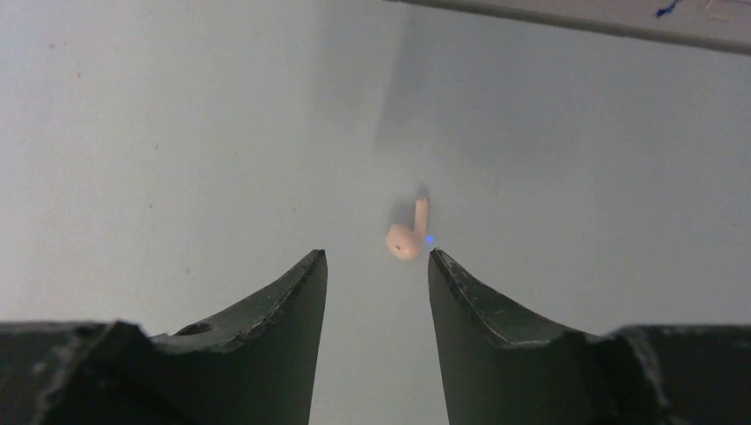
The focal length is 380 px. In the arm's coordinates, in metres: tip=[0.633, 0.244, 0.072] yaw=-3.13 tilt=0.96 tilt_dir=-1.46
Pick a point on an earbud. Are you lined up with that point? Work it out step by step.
Earbud: at (405, 239)
Where the gripper would land if lowered straight down: (391, 253)
Error right in the image ≈ 0.008 m
Error up in the image ≈ 0.007 m
Image right, in the arm's axes = (cos(yaw), sin(yaw)) = (cos(-3.13), sin(-3.13)) = (-1.000, -0.012)
Image up, in the arm's axes = (-sin(yaw), cos(yaw)) = (0.012, -1.000)
Move = error right × image right + error up × image up = 0.008 × (-1.000, -0.012) + 0.007 × (0.012, -1.000) = (-0.008, -0.007) m
New position = tip + move = (0.633, 0.244) + (-0.008, -0.007) = (0.625, 0.237) m
Length of the move = √((-0.008)² + (-0.007)²) = 0.011 m
Lined up (within 0.02 m)? 0.011 < 0.02, so yes
